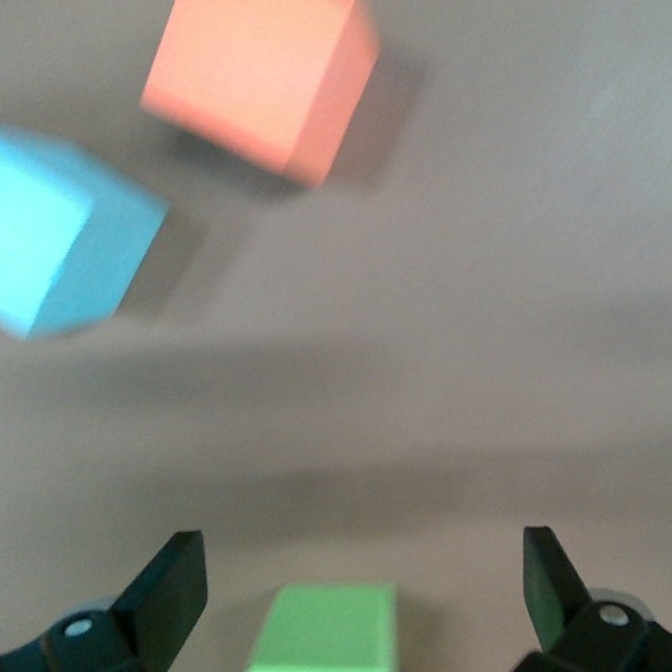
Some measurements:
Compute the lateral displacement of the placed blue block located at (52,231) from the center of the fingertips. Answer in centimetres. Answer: 11.1 cm left
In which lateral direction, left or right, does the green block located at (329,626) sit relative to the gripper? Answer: left
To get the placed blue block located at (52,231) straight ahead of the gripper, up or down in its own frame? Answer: up
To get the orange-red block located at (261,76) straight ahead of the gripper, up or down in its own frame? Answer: up
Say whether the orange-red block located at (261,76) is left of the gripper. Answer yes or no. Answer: yes
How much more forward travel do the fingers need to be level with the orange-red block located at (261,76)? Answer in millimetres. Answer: about 45 mm
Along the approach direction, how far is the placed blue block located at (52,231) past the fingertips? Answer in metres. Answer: about 0.035 m
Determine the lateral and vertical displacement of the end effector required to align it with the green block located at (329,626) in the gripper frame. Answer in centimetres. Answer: 2.3 cm left, then 8.6 cm down
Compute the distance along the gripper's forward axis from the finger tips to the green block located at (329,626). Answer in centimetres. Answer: about 8.1 cm
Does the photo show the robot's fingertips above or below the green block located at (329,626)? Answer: above
